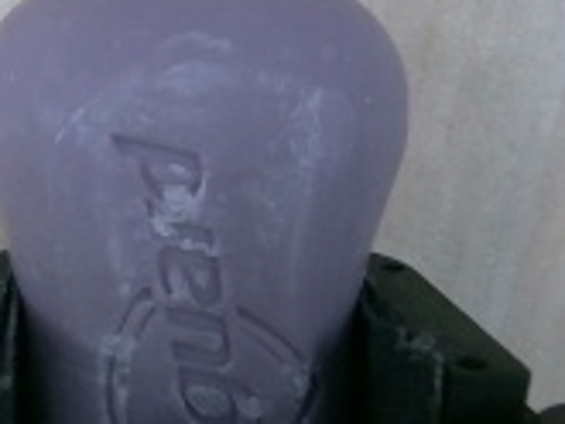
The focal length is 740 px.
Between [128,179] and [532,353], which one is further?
[532,353]

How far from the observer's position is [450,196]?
0.12m

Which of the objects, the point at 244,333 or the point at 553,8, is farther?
the point at 553,8

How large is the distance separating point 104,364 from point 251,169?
0.92 inches

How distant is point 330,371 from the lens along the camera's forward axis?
8.0 centimetres

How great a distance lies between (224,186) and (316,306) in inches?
0.66

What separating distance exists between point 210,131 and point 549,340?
0.08 metres

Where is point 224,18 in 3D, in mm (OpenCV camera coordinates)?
(-6, -18, 71)

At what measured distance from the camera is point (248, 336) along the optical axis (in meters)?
0.07

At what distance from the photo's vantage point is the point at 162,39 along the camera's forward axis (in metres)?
0.07

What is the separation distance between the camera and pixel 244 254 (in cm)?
7.0

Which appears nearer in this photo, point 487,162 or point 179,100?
point 179,100

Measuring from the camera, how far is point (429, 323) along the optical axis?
3.18 inches

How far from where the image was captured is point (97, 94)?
66mm

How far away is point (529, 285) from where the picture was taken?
0.13 metres

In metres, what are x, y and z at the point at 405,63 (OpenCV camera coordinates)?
(0.017, -0.022, 0.118)

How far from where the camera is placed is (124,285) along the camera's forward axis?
2.70 inches

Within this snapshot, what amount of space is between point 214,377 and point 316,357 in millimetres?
12

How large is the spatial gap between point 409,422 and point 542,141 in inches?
2.48

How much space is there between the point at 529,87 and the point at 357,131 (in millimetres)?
60

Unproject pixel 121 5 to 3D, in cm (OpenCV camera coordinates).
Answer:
(-1.5, -2.0, 7.1)
